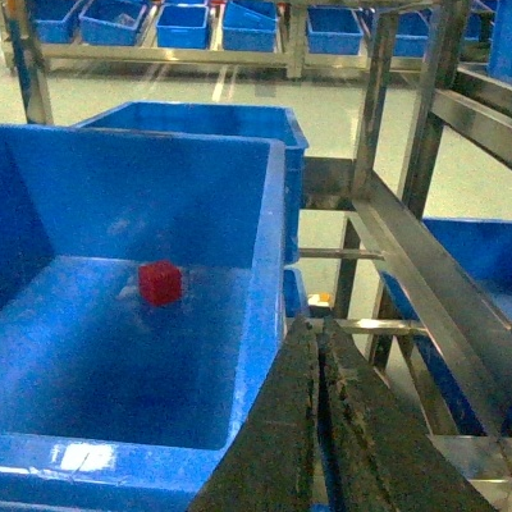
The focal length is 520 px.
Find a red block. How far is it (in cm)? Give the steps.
Location: (160, 278)
Edge pixels: (160, 261), (160, 305)
Span in the image = 305 - 261 = 44 px
Physical span ≈ 4.9 cm
Depth = focal length · physical span / span in the image = 520 · 4.9 / 44 = 57.9 cm
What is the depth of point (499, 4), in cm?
98.3
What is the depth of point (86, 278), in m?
0.617
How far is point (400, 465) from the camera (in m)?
0.065
